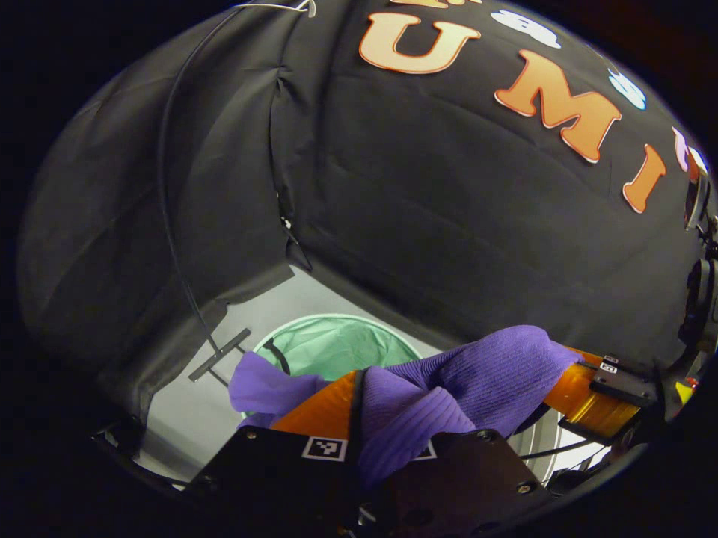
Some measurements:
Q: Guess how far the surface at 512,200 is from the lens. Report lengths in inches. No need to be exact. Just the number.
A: 23
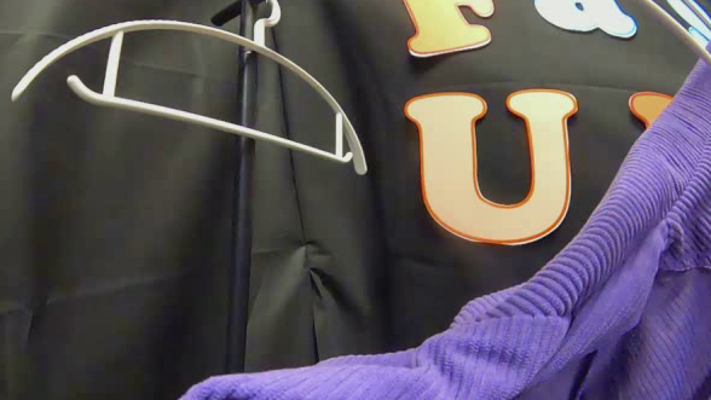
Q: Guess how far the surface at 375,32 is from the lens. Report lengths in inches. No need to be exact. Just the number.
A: 32
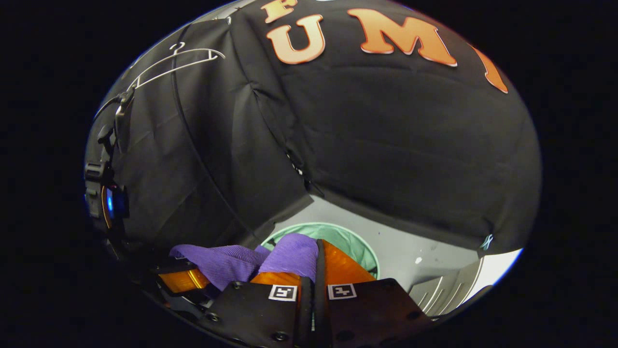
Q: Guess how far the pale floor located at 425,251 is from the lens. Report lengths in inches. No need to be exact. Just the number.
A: 25
